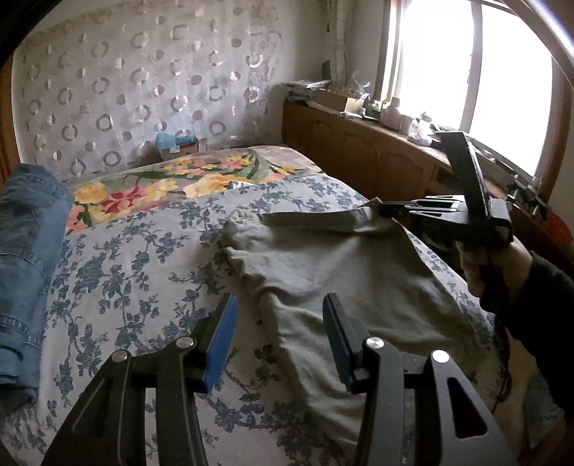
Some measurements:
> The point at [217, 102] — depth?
5.3 ft
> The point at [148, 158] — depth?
5.1 ft
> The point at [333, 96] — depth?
5.0 ft
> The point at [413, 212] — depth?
0.7 ft
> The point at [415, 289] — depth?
0.7 ft
